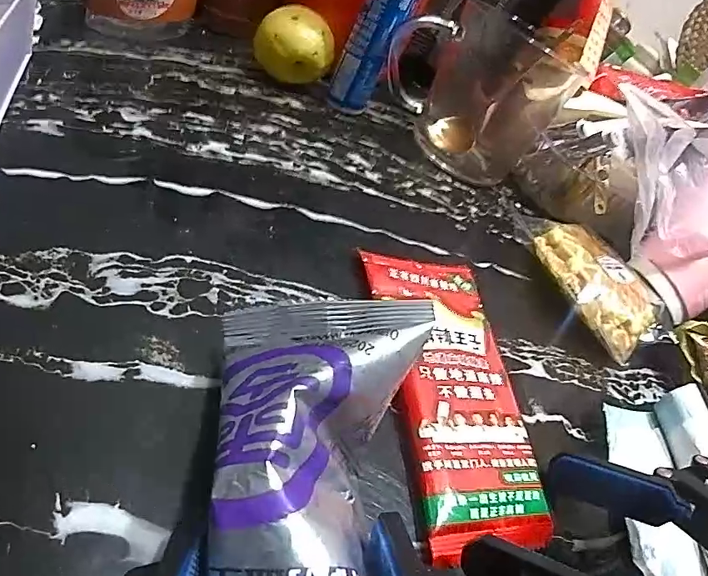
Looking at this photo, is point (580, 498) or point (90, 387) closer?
point (90, 387)

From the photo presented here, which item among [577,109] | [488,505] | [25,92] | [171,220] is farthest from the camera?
[577,109]

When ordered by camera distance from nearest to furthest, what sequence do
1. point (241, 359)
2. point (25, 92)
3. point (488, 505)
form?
1. point (241, 359)
2. point (488, 505)
3. point (25, 92)

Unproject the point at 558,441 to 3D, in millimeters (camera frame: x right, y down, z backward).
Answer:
(93, 64, -208)

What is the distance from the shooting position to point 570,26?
322mm

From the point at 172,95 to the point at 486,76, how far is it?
7.15 inches

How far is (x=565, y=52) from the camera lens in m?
0.325

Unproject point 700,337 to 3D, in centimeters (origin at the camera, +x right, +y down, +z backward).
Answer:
(22.6, 1.8, -27.6)

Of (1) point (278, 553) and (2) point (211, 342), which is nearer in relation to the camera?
(1) point (278, 553)

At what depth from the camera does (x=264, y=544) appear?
0.086 meters

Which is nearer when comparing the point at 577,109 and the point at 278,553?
the point at 278,553

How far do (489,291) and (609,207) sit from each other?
0.480 feet

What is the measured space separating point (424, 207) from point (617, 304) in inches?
4.82

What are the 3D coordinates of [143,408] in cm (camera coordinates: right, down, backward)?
(-6.3, 3.5, -14.0)

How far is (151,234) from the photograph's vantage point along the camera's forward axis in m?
0.189

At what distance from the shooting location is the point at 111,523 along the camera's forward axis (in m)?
0.113

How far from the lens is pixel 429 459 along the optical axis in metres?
0.162

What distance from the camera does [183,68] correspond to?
0.985 ft

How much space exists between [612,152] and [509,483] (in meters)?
0.234

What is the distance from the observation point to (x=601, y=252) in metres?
0.297

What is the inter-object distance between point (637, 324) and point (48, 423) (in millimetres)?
293

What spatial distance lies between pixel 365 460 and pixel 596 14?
0.354 m

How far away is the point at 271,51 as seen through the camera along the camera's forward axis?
301 millimetres
